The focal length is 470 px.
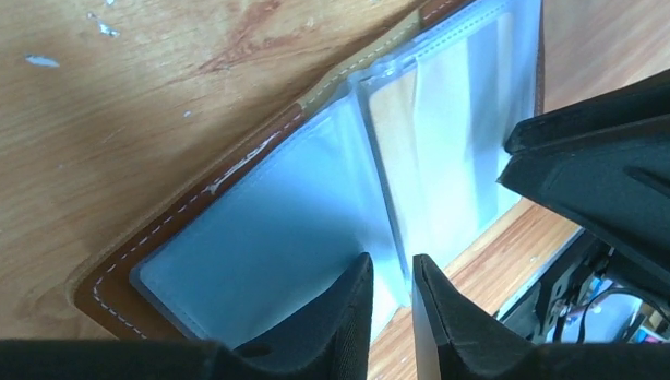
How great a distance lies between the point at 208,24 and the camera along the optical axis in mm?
94

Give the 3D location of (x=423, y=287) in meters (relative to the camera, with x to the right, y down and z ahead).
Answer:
(0.021, 0.023, 0.110)

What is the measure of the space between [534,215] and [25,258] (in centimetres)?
22.3

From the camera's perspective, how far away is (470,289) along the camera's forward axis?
232 millimetres

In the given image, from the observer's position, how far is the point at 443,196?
166 millimetres

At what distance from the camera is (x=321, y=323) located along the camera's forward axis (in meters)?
0.089

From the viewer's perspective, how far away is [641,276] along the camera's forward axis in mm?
318

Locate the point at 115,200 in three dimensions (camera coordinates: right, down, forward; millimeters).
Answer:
(-43, 2, 97)

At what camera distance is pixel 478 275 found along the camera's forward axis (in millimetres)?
230

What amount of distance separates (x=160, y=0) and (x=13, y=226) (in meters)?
0.047

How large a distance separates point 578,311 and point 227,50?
0.347m

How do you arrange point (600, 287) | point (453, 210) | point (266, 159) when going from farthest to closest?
point (600, 287), point (453, 210), point (266, 159)

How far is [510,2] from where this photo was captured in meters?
0.144

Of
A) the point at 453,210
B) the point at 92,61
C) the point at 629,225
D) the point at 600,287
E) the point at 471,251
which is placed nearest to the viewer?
the point at 92,61

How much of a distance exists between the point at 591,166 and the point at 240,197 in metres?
0.100

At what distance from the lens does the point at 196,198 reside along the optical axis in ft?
0.354

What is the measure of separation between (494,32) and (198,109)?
0.096m

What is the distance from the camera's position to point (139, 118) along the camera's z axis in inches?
3.68

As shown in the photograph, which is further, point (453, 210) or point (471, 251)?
point (471, 251)

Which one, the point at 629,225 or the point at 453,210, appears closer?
the point at 629,225

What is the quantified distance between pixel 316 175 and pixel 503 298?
0.621 feet

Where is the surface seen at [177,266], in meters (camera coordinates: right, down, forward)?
(-0.035, 0.017, 0.110)
